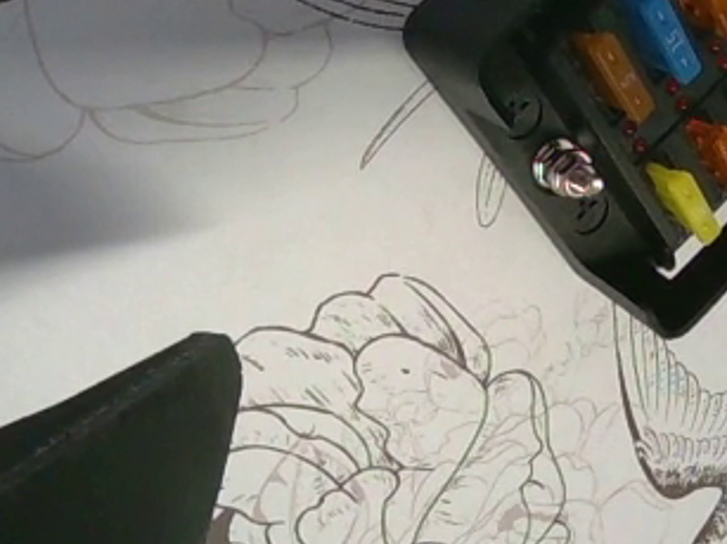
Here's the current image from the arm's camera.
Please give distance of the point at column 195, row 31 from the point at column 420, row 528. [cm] 13.4 cm
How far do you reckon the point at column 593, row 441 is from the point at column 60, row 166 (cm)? 15.3 cm
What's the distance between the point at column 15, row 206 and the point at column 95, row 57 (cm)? 2.9 cm
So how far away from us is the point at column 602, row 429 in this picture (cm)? 24.7 cm
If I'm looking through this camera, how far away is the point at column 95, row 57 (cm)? 16.2 cm
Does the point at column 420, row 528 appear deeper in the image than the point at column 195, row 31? yes
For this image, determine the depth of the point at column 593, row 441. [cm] 24.7 cm
